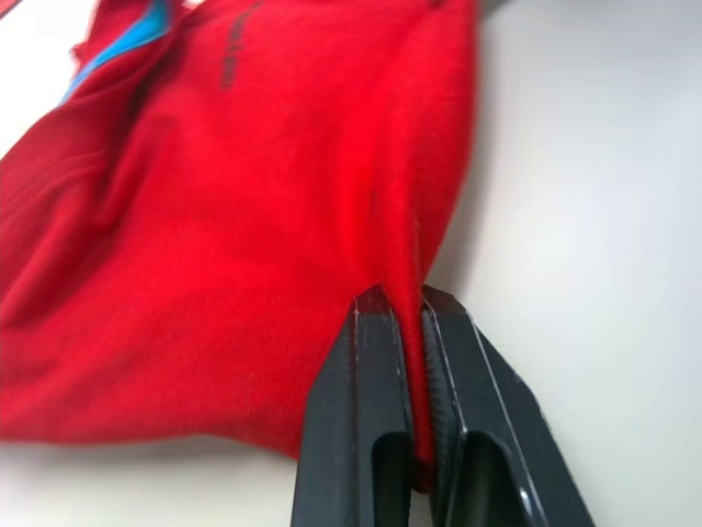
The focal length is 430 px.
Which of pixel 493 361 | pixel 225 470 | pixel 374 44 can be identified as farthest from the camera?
pixel 374 44

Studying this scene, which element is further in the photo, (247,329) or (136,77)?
(136,77)

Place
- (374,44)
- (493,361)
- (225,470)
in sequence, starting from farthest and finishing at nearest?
(374,44)
(225,470)
(493,361)

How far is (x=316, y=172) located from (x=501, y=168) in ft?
0.172

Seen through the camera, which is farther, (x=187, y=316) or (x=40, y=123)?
(x=40, y=123)

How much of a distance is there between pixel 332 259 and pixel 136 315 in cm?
5.9

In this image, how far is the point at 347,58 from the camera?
0.141 meters

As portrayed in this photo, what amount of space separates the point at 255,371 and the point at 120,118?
124 millimetres

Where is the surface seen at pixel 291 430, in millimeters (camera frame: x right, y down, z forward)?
(-12, 34, 86)

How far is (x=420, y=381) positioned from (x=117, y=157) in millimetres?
142

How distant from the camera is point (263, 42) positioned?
15.8 centimetres

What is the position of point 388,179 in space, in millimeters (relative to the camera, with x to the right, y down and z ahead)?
(8, -18, 96)

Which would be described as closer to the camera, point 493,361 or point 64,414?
point 493,361

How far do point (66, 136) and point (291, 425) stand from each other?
0.136m

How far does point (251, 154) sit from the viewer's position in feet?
0.455

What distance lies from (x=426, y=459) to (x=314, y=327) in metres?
0.040

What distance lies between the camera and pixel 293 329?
0.320 feet

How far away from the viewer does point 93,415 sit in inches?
4.19

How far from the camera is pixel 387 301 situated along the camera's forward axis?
7.8cm

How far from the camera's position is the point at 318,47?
14.7 centimetres

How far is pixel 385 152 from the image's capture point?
10.4 cm

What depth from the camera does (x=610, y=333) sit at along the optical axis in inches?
3.44

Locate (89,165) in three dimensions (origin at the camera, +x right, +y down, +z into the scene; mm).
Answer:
(-92, -34, 149)
